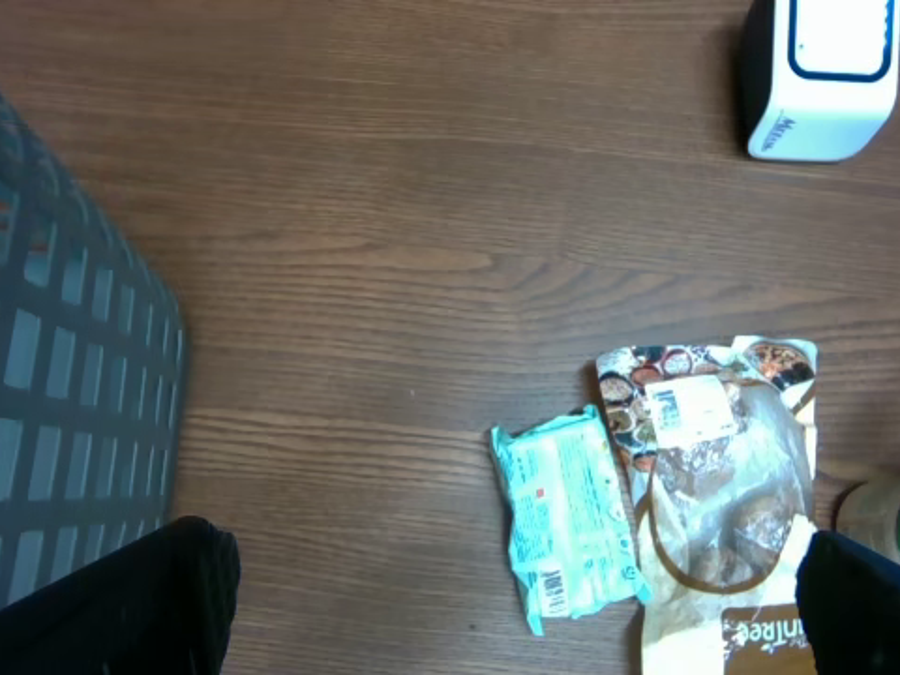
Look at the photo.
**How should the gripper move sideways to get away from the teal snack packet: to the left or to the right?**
left

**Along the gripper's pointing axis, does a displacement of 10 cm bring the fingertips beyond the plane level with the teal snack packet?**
No.

